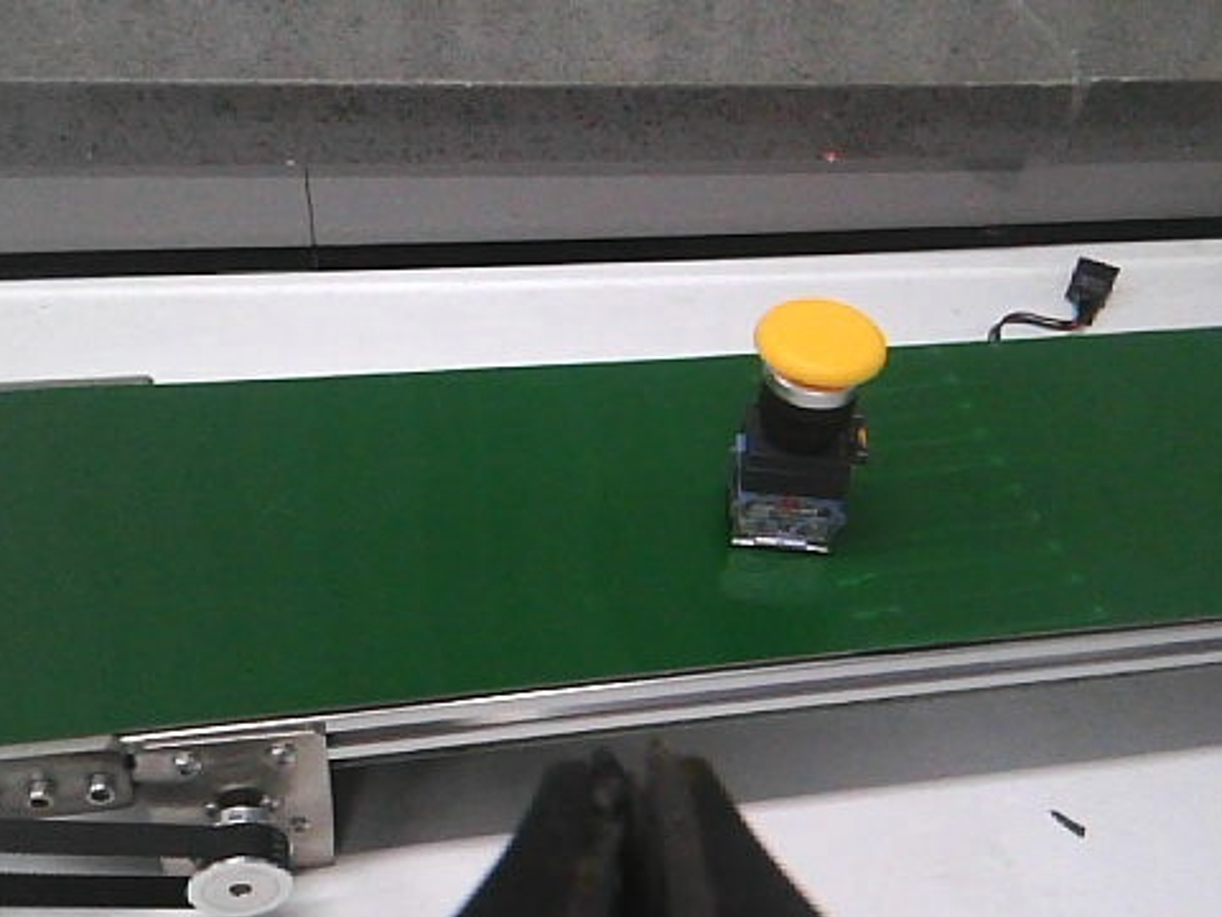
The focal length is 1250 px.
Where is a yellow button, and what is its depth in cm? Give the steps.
Position in the image: (818, 342)
Opposite edges: (757, 343), (884, 343)
Size in pixels = 884 - 757 = 127 px
Real size ≈ 3.7 cm
Distance = focal length * real size / size in pixels = 1250 * 3.7 / 127 = 36.4 cm
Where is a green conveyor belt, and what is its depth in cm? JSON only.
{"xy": [105, 559], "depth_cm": 37.4}
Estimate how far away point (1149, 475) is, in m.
0.44
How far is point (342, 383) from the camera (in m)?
0.44
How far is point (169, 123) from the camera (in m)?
0.54
